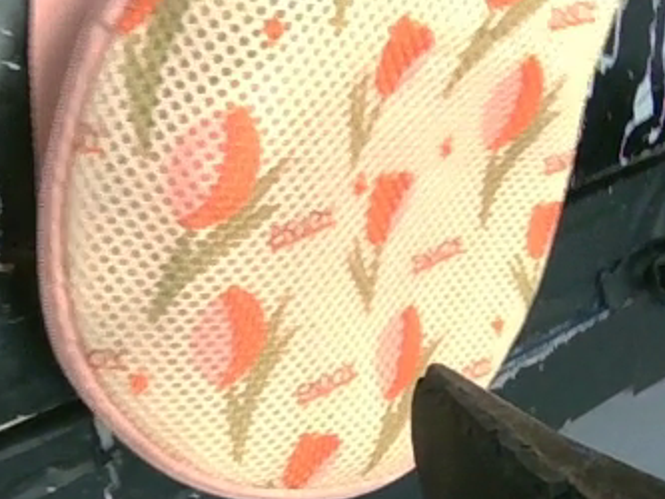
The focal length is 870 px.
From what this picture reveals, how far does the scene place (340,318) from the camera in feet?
0.815

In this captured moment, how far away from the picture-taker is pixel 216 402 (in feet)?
0.754

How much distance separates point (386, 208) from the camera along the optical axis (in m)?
0.247

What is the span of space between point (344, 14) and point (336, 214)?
53 mm

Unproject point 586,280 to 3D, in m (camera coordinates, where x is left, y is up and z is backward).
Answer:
(-0.114, -0.014, -0.412)

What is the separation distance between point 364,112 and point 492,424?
0.411ft

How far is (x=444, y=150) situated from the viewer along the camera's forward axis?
256 millimetres

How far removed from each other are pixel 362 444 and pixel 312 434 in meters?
0.021

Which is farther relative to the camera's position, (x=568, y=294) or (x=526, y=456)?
(x=568, y=294)

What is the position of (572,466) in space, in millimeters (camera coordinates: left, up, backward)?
(-27, -24, -101)

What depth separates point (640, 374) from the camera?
469 millimetres

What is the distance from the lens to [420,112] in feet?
0.789

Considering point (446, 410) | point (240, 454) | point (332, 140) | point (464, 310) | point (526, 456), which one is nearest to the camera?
point (526, 456)

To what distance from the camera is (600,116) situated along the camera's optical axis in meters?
0.375

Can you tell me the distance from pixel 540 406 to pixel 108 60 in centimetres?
29.3

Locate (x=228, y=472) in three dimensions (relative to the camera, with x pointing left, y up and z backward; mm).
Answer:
(30, -63, -241)

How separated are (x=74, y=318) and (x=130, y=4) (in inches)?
2.98

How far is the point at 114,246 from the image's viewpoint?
0.662ft

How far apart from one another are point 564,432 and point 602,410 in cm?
2.9

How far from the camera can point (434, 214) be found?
264mm

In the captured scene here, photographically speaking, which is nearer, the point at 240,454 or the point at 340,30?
the point at 340,30

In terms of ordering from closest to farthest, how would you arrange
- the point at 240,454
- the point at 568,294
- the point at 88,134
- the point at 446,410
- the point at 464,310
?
the point at 446,410 → the point at 88,134 → the point at 240,454 → the point at 464,310 → the point at 568,294

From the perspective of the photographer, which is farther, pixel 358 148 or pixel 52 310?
pixel 358 148
